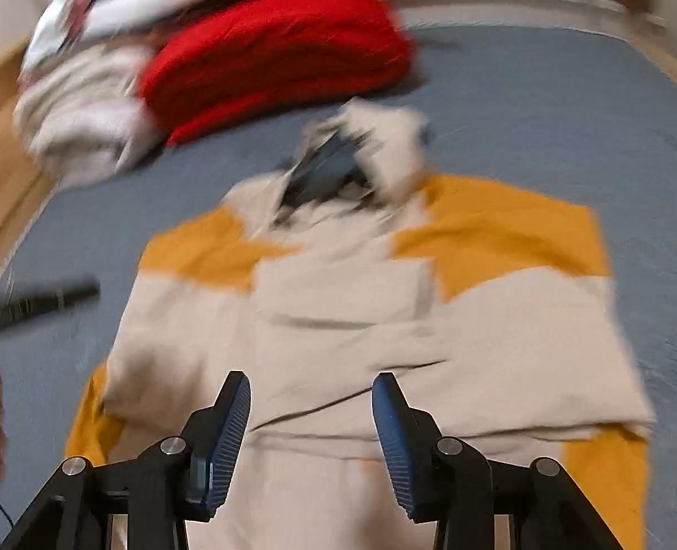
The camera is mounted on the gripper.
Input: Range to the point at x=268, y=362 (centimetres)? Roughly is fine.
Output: roughly 30 cm
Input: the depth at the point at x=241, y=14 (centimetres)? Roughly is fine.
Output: roughly 49 cm
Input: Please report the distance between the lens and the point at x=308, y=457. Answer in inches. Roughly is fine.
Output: roughly 10 in
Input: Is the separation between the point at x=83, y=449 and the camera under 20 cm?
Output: no
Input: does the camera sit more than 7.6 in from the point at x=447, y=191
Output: yes
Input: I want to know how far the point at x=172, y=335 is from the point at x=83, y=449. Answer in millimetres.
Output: roughly 197 mm
